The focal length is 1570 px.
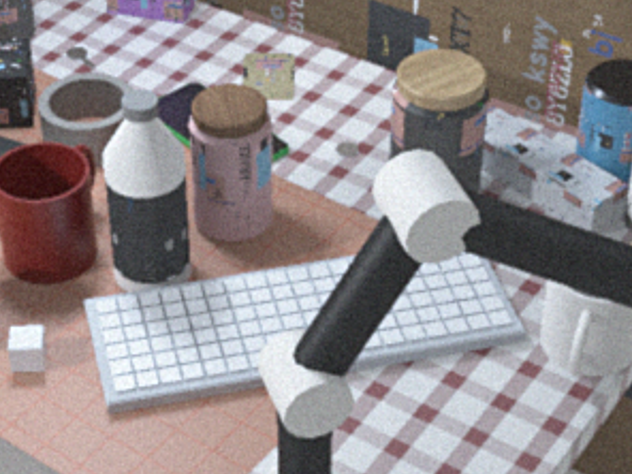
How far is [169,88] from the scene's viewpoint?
1636 mm

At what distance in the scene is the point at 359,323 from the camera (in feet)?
3.481

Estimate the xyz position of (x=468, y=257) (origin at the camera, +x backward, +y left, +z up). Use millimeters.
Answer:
(-1410, -135, -18)

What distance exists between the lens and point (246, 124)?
1.364m

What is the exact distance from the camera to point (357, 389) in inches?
51.51

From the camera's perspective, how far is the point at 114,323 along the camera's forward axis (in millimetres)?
1339

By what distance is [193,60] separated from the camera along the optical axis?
1676 millimetres

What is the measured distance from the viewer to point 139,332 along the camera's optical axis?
1332 millimetres

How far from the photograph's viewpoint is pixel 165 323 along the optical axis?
134.0cm

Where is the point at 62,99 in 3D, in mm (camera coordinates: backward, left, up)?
(-1565, 254, 138)
